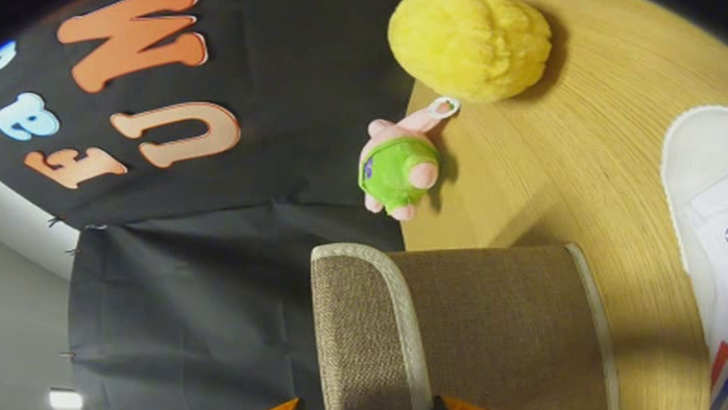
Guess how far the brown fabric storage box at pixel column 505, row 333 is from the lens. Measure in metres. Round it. 0.15 metres
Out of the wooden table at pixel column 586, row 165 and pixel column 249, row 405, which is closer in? The wooden table at pixel column 586, row 165
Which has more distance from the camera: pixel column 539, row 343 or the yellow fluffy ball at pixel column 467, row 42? The yellow fluffy ball at pixel column 467, row 42
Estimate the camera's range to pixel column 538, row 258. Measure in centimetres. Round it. 17 centimetres
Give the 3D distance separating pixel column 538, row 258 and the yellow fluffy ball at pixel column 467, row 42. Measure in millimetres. 156 millimetres
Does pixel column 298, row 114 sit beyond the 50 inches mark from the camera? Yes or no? No
